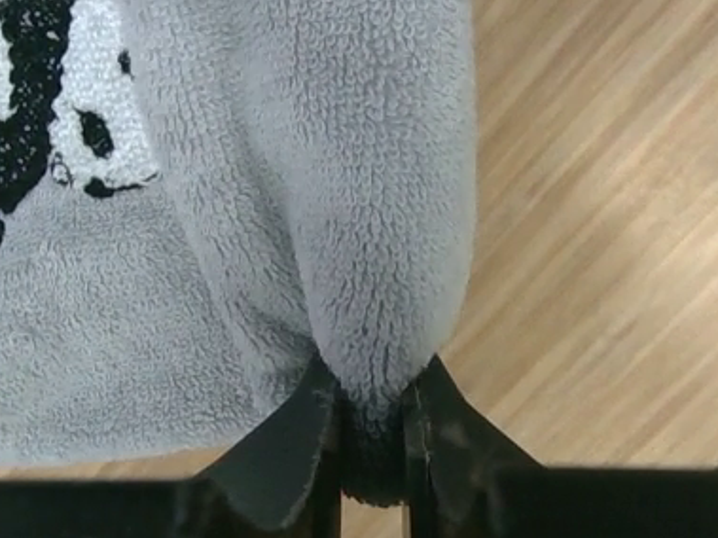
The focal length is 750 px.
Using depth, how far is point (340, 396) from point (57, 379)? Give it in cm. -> 7.7 centimeters
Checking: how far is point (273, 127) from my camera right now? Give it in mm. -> 133 millimeters
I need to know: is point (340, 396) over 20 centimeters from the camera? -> nope
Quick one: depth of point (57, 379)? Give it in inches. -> 6.4 inches
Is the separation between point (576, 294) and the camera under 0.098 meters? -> nope
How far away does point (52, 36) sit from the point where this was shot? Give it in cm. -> 14.8 centimeters
